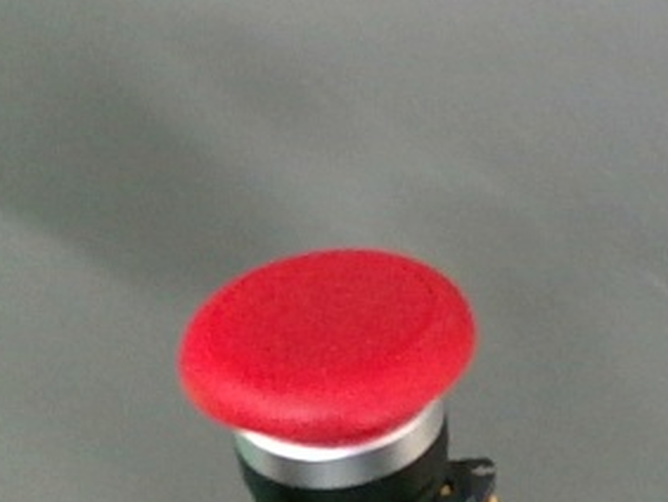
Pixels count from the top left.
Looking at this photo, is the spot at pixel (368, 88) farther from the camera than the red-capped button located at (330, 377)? yes
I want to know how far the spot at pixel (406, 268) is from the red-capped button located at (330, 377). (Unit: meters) 0.027 meters
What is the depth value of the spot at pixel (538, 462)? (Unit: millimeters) 258 millimeters
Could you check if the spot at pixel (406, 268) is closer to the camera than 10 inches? yes
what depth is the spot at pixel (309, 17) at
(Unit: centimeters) 20.6 centimeters
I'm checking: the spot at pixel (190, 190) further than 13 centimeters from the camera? yes
